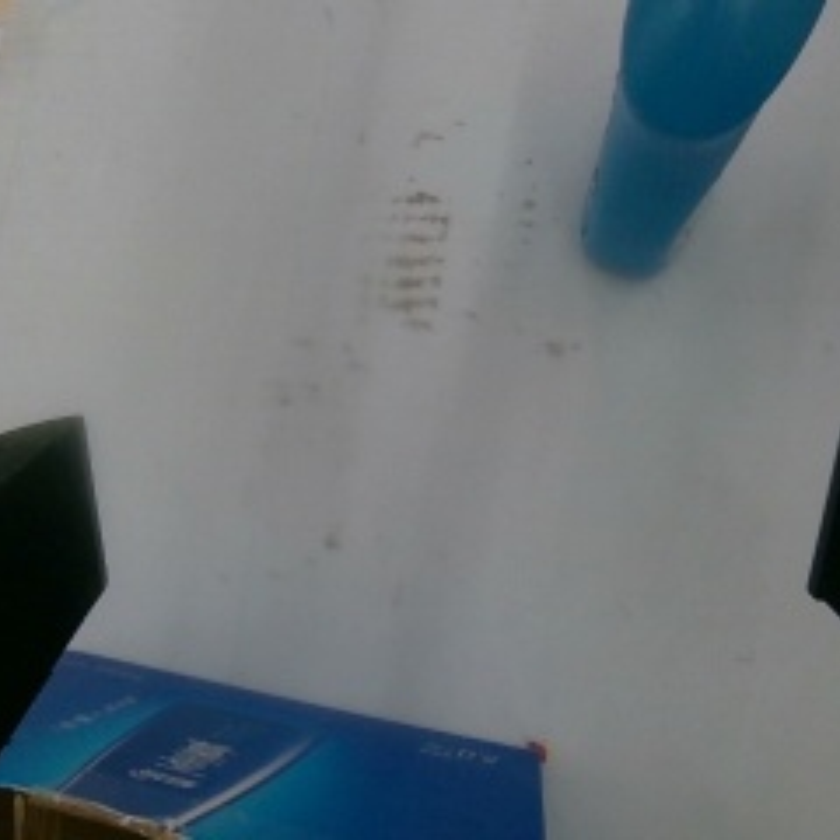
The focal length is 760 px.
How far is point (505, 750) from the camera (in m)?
0.338
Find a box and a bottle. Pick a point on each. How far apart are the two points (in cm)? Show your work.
Box: at (152, 754), depth ~ 26.4 cm
Bottle: at (708, 50), depth ~ 20.9 cm
Gap across the image ~ 27.8 cm
Depth gap = 26.4 - 20.9 = 5.5 cm
Distance = sqrt(gap across the image**2 + depth gap**2) = sqrt(27.8**2 + 5.5**2) = 28.3 cm
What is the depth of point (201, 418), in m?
0.397
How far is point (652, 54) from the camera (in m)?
0.219
